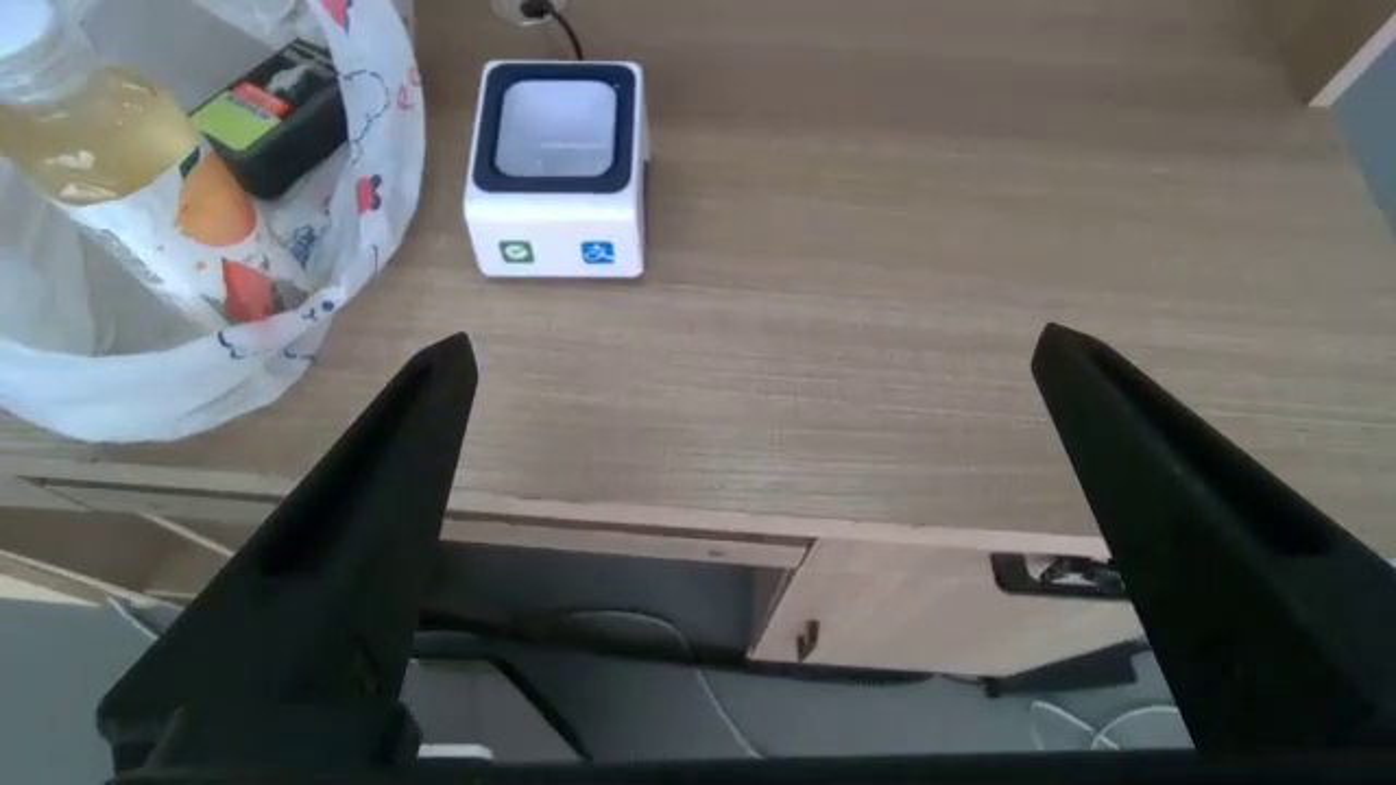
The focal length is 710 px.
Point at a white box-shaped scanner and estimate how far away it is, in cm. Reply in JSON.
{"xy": [559, 149], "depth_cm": 39.5}
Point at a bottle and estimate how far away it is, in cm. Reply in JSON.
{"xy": [103, 142], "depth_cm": 27.5}
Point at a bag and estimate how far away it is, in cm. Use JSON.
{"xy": [153, 395], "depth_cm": 33.0}
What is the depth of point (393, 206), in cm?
40.7
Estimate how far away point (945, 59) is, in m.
0.539
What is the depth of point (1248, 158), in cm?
49.8
